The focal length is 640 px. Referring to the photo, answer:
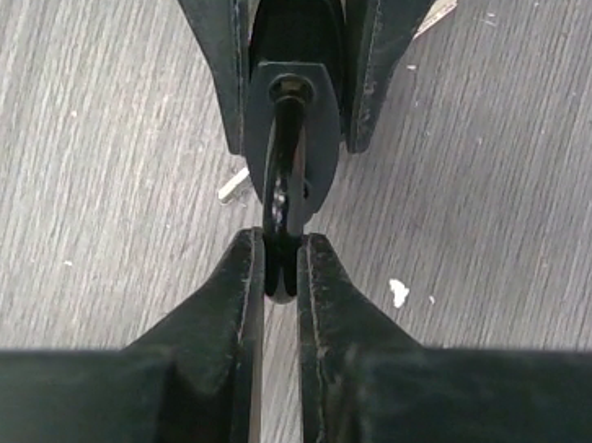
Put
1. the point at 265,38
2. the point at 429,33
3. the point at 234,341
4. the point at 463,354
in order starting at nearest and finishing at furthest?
the point at 463,354 → the point at 234,341 → the point at 265,38 → the point at 429,33

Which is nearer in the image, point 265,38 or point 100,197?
point 265,38

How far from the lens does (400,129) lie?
0.764ft

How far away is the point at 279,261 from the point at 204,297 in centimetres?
3.5

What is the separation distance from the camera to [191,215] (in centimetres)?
23.7

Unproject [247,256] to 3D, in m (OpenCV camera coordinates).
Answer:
(-0.009, 0.007, 0.125)

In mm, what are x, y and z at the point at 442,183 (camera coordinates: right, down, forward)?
(54, -14, 235)

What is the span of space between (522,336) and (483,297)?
0.069ft

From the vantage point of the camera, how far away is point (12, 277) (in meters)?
0.239

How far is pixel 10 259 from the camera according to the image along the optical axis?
239 millimetres

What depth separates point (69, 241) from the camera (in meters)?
0.238

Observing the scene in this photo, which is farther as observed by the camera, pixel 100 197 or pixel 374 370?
pixel 100 197

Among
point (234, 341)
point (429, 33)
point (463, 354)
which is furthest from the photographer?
point (429, 33)

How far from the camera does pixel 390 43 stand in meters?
0.159

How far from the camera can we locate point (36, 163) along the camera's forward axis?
0.234 m

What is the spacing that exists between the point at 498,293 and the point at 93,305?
150 mm

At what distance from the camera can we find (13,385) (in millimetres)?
34

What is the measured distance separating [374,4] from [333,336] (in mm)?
91

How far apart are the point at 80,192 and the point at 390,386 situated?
21.8 cm

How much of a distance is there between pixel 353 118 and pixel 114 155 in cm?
9.7

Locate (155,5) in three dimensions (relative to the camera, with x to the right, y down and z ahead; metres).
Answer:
(-0.051, -0.079, 0.227)

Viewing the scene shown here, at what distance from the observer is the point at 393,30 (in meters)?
0.155
